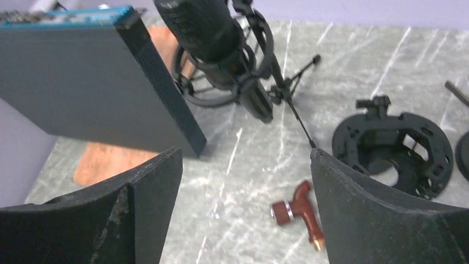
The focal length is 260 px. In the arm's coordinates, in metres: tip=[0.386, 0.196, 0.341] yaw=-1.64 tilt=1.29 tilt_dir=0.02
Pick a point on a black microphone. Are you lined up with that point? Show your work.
Black microphone: at (192, 7)
Going straight down, the gripper lands at: (311, 204)
Error right in the image: about -0.024 m
Error up in the image: about 0.087 m
Image right, in the arm's axes = (cos(yaw), sin(yaw)) = (cos(-1.64), sin(-1.64)) = (-0.069, -0.998)
Image up, in the arm's axes = (-sin(yaw), cos(yaw)) = (0.998, -0.069)
Move = error right * image right + error up * image up = -0.024 * (-0.069, -0.998) + 0.087 * (0.998, -0.069) = (0.088, 0.018) m
Goal = tip + move = (0.386, 0.196) + (0.088, 0.018) = (0.474, 0.214) m
Distance to move = sqrt(0.088^2 + 0.018^2) = 0.090 m
Lined up (within 0.02 m)? 0.090 >= 0.02, so no
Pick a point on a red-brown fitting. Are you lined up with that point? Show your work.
Red-brown fitting: at (286, 210)
Going straight down, the gripper lands at: (311, 204)
Error right in the image: about -0.038 m
Error up in the image: about -0.012 m
Image right, in the arm's axes = (cos(yaw), sin(yaw)) = (cos(-1.64), sin(-1.64)) = (-0.069, -0.998)
Image up, in the arm's axes = (-sin(yaw), cos(yaw)) = (0.998, -0.069)
Move = error right * image right + error up * image up = -0.038 * (-0.069, -0.998) + (-0.012) * (0.998, -0.069) = (-0.009, 0.039) m
Goal = tip + move = (0.386, 0.196) + (-0.009, 0.039) = (0.377, 0.235) m
Distance to move = sqrt((-0.009)^2 + 0.039^2) = 0.040 m
Lined up (within 0.02 m)? 0.040 >= 0.02, so no
